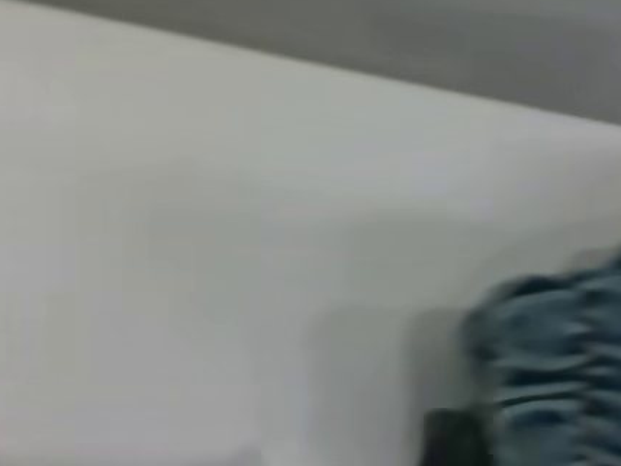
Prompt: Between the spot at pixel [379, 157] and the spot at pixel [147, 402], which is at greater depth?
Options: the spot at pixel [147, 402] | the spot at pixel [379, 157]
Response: the spot at pixel [379, 157]

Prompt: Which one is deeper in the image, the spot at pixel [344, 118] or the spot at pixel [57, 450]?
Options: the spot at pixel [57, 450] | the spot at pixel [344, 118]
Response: the spot at pixel [344, 118]

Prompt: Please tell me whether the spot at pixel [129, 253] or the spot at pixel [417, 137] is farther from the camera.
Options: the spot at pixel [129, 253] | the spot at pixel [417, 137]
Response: the spot at pixel [417, 137]

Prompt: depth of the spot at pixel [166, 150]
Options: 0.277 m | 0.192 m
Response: 0.192 m

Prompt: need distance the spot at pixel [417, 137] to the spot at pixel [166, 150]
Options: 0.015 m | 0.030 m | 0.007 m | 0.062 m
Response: 0.062 m

